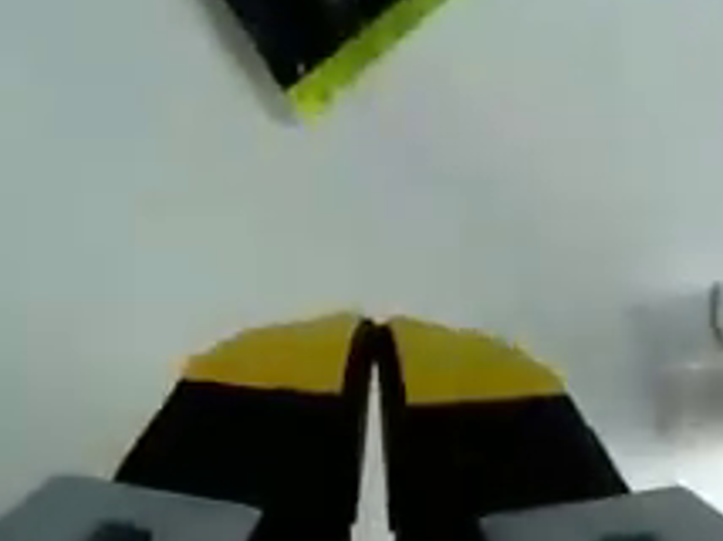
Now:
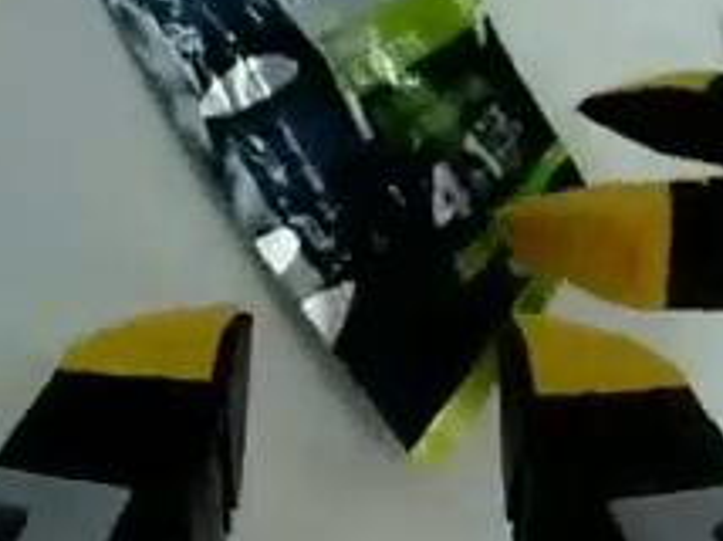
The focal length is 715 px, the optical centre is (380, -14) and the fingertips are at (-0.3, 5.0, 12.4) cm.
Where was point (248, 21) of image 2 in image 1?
out of view
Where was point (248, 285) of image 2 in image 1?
out of view
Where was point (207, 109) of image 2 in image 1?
out of view
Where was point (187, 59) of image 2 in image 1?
out of view
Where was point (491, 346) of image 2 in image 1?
[364, 33]
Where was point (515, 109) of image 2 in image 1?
out of view
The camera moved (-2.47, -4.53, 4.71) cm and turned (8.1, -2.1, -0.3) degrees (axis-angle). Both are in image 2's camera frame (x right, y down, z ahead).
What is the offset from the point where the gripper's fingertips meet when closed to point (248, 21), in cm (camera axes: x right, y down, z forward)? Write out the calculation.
In image 1: out of view, so can't triangulate
Depth ≈ 16.1 cm
Right of the camera = (x − centre x) × depth ÷ focal length = (248 − 380) × 16.1 ÷ 715 = -3.0 cm
Down from the camera = (y − centre y) × depth ÷ focal length = (21 − (-14)) × 16.1 ÷ 715 = 0.8 cm
Offset = (right, down, depth) − fingertips = (-3.0, 0.8, 16.1) − (-0.3, 5.0, 12.4) = (-2.7, -4.2, 3.7) cm
Between the fingers? no
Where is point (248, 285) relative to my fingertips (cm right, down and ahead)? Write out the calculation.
In image 1: out of view, so can't triangulate
Depth ≈ 13.0 cm
Right of the camera ≈ -2.6 cm
Down from the camera ≈ 5.9 cm
Offset = (right, down, depth) − fingertips = (-2.6, 5.9, 13.0) − (-0.3, 5.0, 12.4) = (-2.3, 0.9, 0.6) cm
Between the fingers? maybe
